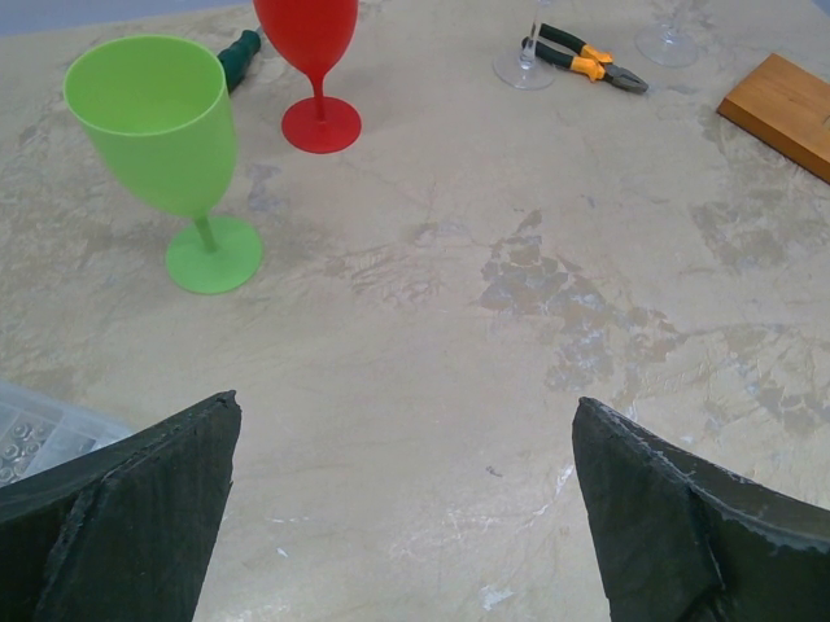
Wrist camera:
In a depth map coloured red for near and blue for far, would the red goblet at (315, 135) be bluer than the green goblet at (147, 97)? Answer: yes
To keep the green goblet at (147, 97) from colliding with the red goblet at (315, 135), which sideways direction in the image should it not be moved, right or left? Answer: right
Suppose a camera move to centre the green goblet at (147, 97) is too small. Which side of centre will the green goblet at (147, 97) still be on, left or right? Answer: left
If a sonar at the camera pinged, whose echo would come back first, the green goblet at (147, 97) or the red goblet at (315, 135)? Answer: the green goblet
